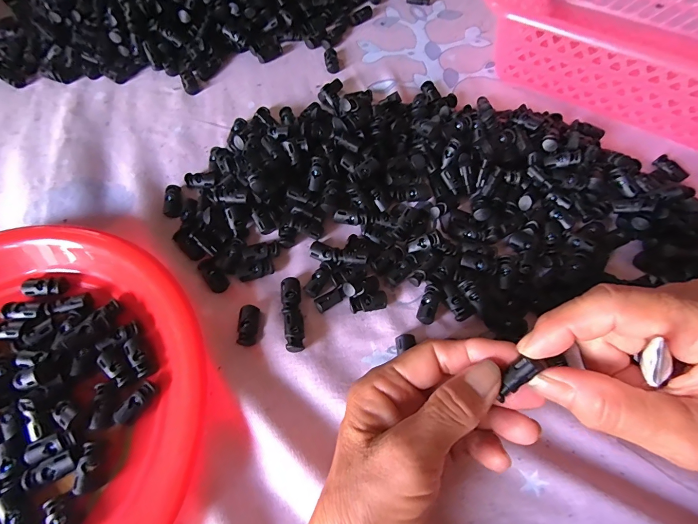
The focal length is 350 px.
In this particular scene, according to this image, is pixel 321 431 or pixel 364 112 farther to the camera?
pixel 364 112

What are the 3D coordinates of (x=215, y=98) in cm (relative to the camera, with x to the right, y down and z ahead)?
(-13.5, -16.5, 35.0)

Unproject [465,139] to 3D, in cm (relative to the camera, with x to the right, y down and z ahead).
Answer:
(9.7, -10.3, 29.1)

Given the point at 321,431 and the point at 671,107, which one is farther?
the point at 671,107

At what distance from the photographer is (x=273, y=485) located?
21.3 cm

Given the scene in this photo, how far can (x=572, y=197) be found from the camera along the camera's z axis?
291mm

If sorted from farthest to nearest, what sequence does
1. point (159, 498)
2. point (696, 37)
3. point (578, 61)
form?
point (696, 37), point (578, 61), point (159, 498)

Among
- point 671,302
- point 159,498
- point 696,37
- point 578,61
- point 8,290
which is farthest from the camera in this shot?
point 696,37

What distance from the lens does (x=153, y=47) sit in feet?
1.16

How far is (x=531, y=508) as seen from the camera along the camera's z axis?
207 mm

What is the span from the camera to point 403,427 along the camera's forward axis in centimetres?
15.9

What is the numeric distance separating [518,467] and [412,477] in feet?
0.36

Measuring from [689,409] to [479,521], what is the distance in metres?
0.13

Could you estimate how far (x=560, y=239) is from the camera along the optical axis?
0.27m

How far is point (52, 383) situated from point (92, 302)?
5.7 centimetres

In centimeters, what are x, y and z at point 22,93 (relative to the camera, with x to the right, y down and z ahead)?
(-32.6, -16.8, 34.7)

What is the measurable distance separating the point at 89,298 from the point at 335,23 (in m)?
0.36

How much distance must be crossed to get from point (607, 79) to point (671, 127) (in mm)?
70

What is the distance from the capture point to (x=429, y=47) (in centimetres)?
38.0

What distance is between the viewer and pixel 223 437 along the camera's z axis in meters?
0.21

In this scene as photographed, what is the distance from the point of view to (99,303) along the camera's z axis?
25.1cm

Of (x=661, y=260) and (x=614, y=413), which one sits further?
(x=661, y=260)

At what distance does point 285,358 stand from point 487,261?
0.544ft
